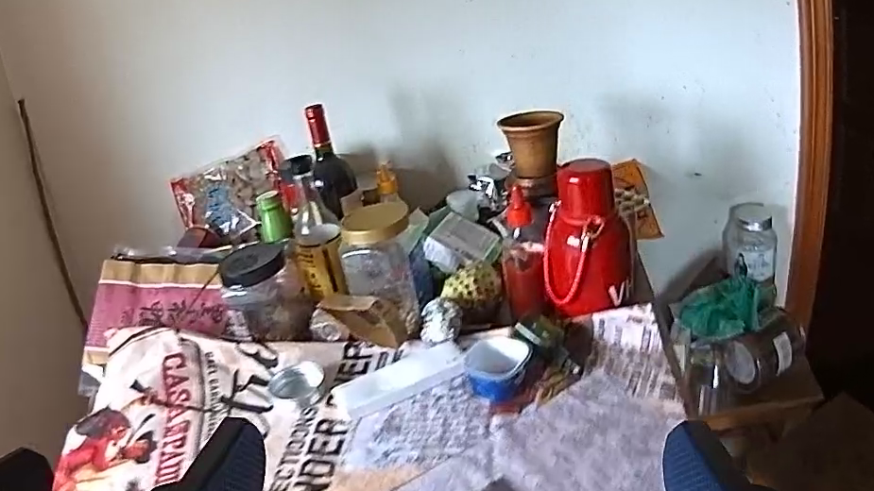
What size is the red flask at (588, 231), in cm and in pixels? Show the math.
Actual size ≈ 17.7 cm
Edge pixels: (588, 159), (588, 313)
Apparent size = 313 - 159 = 154 px
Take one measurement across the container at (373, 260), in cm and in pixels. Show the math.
Actual size ≈ 8.8 cm
Edge pixels: (343, 275), (411, 267)
Apparent size = √((411 - 343)² + (275 - 267)²) = 68 px
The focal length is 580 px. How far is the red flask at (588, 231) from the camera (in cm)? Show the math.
Distance = focal length × actual size / apparent size = 580 × 17.7 / 154 = 66.7 cm
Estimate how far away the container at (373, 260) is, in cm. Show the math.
Distance = focal length × actual size / apparent size = 580 × 8.8 / 68 = 75.1 cm
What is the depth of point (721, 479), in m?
0.091
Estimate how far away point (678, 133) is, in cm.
91.8
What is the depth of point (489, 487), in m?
0.517
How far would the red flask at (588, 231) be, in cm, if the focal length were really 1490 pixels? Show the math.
Distance = focal length × actual size / apparent size = 1490 × 17.7 / 154 = 171.3 cm
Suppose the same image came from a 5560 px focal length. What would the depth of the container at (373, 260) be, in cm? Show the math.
Distance = focal length × actual size / apparent size = 5560 × 8.8 / 68 = 719.5 cm
